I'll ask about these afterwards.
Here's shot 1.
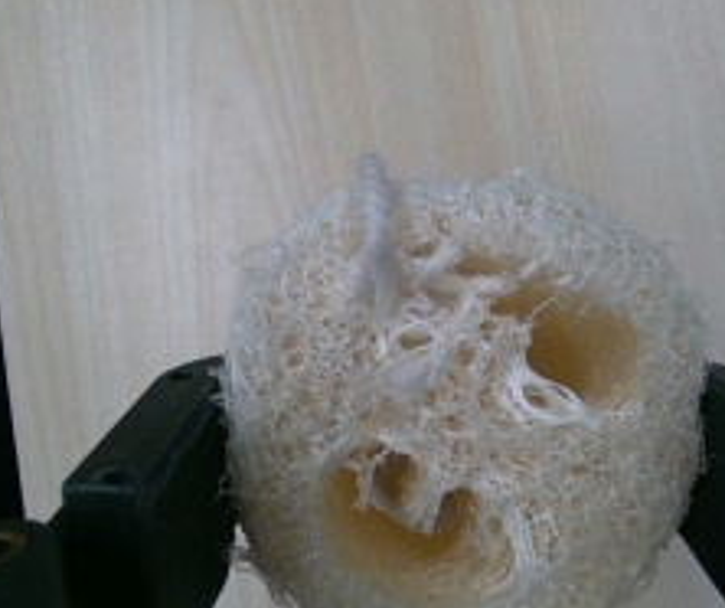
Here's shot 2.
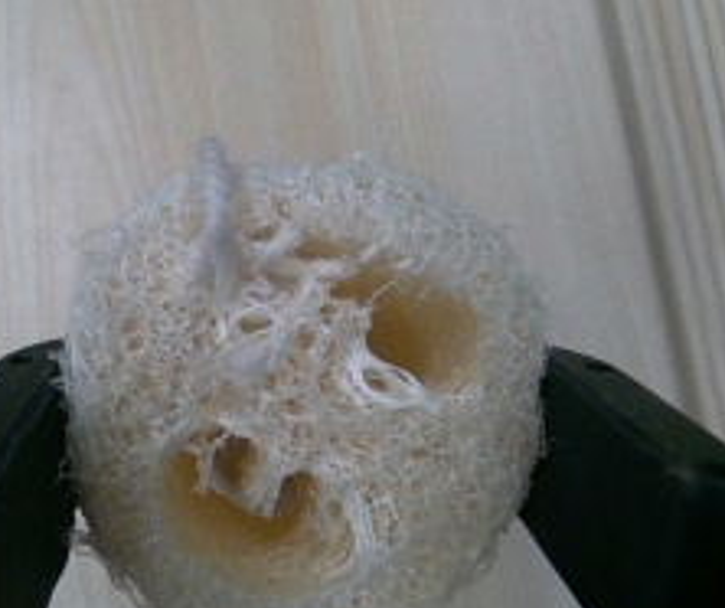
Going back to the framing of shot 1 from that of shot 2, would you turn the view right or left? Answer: left
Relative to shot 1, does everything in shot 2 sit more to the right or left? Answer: left
